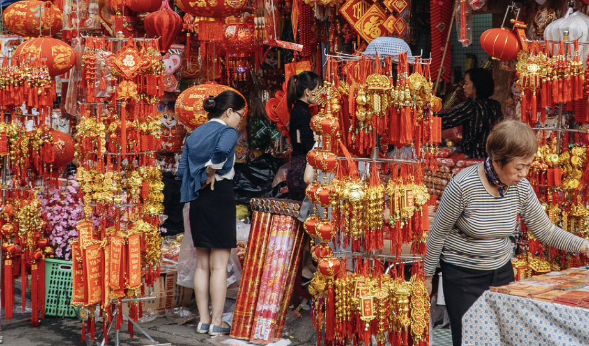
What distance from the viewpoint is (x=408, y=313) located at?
130 inches

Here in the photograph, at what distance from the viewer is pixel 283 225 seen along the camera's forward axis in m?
5.66

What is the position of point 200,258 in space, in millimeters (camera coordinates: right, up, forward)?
(-626, -579, 5764)

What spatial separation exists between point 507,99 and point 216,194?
8.50 feet

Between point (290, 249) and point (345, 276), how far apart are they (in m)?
2.27

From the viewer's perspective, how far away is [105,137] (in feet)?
17.5

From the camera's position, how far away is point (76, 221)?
20.3 feet

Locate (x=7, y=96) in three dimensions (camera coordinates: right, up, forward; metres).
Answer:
(-1.86, 0.51, 5.64)

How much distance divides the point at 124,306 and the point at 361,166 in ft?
10.2

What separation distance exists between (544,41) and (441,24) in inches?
93.5

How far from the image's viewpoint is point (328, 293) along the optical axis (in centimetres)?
341

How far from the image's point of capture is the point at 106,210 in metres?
5.38

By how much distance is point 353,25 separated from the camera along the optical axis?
22.1ft

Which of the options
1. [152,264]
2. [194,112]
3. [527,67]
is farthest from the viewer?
[194,112]

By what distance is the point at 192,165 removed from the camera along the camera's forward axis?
5548 millimetres

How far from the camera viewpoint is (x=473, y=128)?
245 inches

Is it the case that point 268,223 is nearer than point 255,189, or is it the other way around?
point 268,223

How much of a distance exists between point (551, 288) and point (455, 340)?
0.54 meters

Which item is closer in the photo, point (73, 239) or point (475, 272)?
point (475, 272)

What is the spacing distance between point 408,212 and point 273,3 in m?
4.59

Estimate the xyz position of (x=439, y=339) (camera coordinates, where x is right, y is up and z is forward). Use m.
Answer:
(0.88, -1.01, 4.92)

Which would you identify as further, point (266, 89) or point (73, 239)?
point (266, 89)

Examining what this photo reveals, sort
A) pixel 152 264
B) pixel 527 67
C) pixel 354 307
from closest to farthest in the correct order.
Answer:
pixel 354 307 < pixel 527 67 < pixel 152 264
